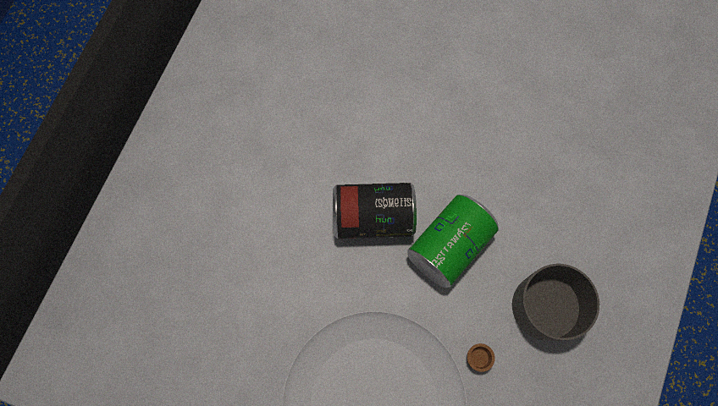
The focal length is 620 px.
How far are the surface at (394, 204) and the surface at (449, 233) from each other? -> 8.1 centimeters
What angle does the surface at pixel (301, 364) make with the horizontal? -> 30 deg
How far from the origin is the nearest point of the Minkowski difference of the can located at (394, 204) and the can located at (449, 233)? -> 0.8 centimeters
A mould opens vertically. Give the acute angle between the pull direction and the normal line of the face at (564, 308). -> 0 deg
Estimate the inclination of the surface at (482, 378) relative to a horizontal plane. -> 0 deg
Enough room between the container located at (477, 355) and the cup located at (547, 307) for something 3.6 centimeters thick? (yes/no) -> Yes
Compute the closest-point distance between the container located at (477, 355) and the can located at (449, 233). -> 8.2 centimeters
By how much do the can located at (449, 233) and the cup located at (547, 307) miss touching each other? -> 6.8 centimeters
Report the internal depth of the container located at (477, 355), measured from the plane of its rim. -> 1.5 centimeters
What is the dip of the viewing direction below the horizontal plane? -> 75 deg
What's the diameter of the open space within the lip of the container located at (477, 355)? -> 2.8 centimeters
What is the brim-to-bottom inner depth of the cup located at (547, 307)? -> 6.3 centimeters
